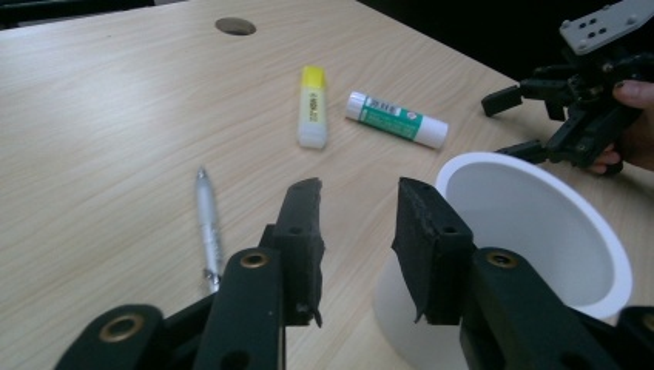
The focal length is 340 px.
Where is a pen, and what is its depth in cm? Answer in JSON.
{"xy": [207, 218], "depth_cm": 21.4}
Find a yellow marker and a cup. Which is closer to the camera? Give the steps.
Yellow marker: pixel (312, 125), depth: about 29.0 cm
Cup: pixel (528, 216), depth: about 18.2 cm
Comparison: 18.2 < 29.0
Closer to the camera: cup
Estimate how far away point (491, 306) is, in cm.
6.0
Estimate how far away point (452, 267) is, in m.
0.075
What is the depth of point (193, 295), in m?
0.189
